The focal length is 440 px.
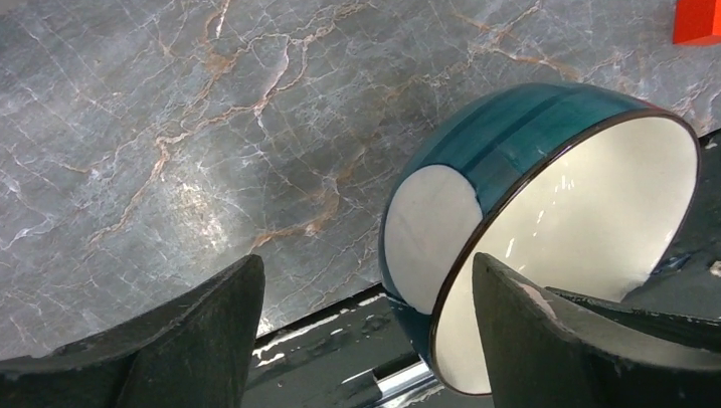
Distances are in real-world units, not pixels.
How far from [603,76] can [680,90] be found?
0.05 m

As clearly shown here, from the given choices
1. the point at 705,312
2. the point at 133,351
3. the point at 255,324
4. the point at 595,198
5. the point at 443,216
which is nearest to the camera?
the point at 133,351

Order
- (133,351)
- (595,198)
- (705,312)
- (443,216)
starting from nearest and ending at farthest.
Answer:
(133,351)
(443,216)
(595,198)
(705,312)

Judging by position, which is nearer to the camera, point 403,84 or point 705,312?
point 403,84

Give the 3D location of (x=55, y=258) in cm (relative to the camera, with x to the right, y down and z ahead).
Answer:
(-14.7, 2.6, 21.1)

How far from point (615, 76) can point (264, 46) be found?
0.20 m

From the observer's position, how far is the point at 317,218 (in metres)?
0.23

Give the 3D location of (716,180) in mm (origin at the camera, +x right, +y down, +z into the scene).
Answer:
(222, -15, 263)

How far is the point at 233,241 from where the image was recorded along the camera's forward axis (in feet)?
0.73

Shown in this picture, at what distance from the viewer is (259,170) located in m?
0.22

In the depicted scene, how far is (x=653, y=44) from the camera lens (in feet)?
0.80

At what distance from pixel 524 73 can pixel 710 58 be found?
0.12 metres

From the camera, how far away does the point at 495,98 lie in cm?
13.4

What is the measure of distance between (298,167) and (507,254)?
0.362ft

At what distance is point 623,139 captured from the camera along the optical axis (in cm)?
13.3

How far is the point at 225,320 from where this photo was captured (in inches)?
4.36

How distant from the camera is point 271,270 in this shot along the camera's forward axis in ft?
0.75

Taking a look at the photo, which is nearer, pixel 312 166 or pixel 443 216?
pixel 443 216

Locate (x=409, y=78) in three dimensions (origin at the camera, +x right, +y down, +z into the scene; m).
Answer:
(0.026, -0.065, 0.225)

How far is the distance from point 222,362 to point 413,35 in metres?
0.18

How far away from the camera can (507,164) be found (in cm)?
10.9

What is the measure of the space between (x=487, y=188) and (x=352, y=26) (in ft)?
0.47
